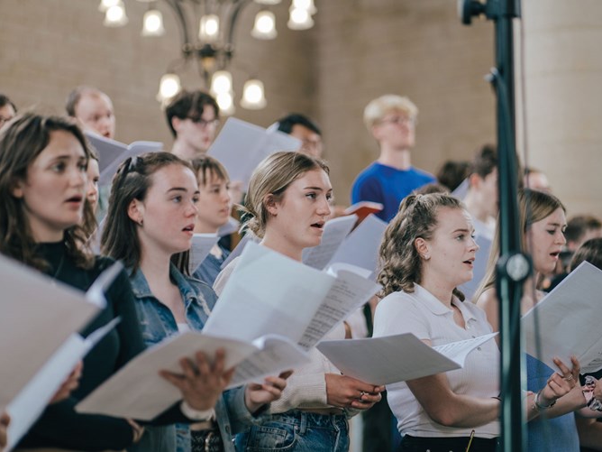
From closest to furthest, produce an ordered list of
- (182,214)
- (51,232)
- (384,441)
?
(51,232), (182,214), (384,441)

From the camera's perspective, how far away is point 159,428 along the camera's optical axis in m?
2.77

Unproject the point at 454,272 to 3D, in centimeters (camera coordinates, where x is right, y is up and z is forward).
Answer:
(55, -16, 366)

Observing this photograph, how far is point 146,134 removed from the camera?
33.9 ft

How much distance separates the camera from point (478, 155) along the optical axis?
20.5 ft

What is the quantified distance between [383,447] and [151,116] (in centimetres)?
575

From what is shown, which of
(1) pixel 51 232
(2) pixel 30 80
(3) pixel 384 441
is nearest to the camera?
(1) pixel 51 232

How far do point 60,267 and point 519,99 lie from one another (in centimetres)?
545

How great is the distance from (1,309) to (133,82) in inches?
338

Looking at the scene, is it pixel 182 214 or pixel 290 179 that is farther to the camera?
pixel 290 179

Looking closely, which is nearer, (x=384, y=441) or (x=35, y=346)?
(x=35, y=346)

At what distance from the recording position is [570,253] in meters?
5.85

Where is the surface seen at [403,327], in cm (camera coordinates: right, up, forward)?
(34, -34, 345)

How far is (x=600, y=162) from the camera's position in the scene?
7.18 metres

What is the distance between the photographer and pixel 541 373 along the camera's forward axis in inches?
153

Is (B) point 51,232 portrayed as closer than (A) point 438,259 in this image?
Yes

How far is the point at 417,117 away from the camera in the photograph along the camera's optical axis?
11393 mm

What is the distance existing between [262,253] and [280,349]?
25 cm

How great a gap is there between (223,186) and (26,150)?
2189 mm

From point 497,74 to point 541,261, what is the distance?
1.78 meters

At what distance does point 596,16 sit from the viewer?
719 cm

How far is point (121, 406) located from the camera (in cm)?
229

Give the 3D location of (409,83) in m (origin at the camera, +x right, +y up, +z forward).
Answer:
(1.22, 1.60, 11.57)
